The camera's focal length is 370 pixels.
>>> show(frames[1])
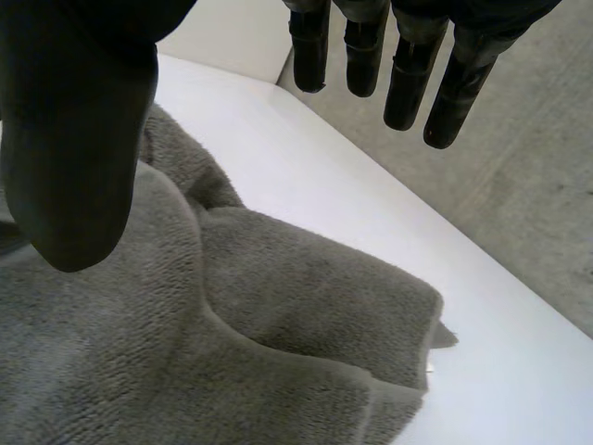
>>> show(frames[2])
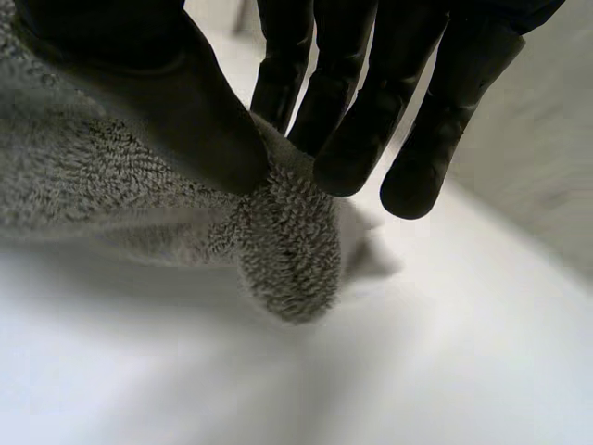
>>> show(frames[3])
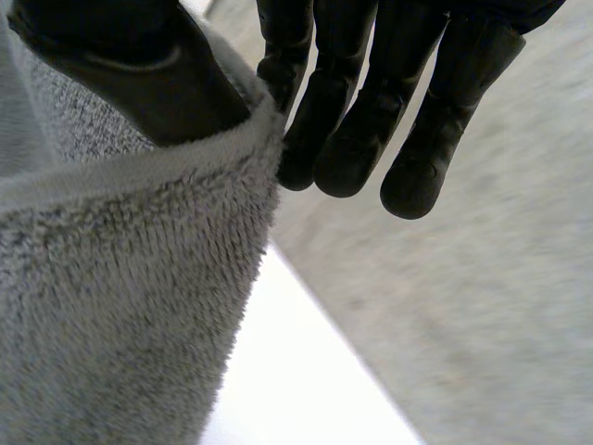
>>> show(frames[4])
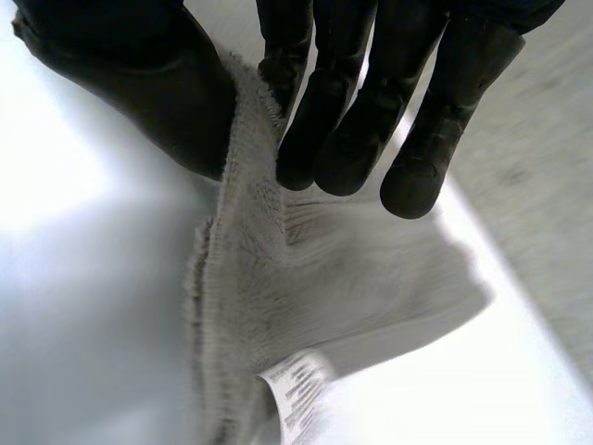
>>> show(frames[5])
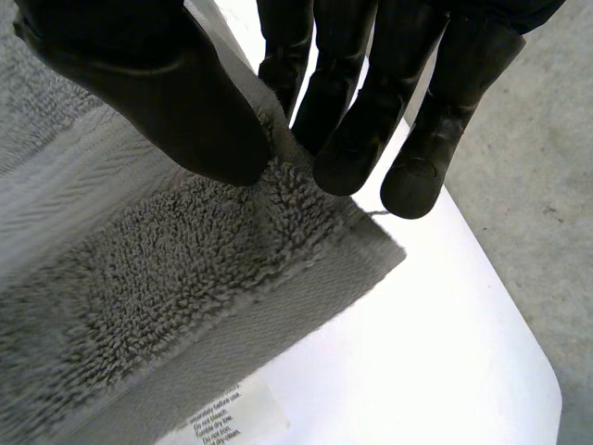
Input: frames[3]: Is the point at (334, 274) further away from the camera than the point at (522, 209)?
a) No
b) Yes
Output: b
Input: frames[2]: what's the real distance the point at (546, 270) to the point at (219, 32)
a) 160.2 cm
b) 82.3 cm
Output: b
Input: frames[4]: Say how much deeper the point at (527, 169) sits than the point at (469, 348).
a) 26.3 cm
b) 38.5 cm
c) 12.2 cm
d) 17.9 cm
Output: c
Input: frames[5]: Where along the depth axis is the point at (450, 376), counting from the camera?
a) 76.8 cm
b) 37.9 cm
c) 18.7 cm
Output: b
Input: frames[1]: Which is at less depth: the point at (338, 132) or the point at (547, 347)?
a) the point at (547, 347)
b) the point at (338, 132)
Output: a
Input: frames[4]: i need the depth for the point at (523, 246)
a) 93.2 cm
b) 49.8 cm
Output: b
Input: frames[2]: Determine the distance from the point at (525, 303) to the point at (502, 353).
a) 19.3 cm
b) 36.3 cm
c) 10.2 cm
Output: c
